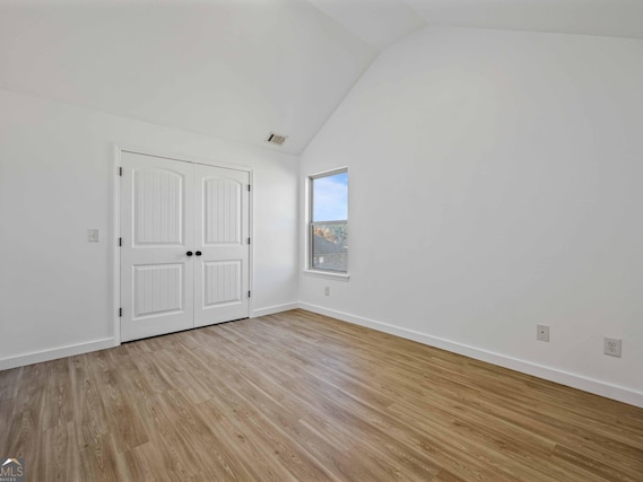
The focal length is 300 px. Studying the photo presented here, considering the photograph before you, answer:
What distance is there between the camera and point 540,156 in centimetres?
243

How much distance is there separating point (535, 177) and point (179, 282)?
11.9 feet

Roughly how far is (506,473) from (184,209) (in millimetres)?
3497

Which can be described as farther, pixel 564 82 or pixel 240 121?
pixel 240 121

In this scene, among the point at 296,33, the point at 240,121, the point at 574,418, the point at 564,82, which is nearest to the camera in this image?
the point at 574,418

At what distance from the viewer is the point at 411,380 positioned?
7.64 feet

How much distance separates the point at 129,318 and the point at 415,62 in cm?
402

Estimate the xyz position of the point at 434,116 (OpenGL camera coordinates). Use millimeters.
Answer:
(1130, 1248, -3057)

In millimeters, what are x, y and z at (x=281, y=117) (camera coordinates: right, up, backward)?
(-509, 1569, -3828)

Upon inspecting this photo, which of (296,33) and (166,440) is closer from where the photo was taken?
(166,440)

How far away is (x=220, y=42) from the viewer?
276cm

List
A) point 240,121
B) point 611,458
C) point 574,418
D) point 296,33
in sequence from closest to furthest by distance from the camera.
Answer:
point 611,458, point 574,418, point 296,33, point 240,121

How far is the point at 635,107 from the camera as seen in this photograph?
2058mm

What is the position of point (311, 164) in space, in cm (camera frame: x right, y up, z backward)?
(-16, 113, -442)

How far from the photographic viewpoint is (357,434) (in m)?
1.69

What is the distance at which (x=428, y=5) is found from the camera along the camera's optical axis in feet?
8.58

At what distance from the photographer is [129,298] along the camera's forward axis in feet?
10.1

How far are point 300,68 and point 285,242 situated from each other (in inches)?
88.8

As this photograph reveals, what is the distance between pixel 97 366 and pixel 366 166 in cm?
335

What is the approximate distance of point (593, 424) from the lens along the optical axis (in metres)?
1.83

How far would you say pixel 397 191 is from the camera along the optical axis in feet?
11.1

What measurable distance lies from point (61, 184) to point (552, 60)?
4242 millimetres

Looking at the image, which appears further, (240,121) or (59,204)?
(240,121)
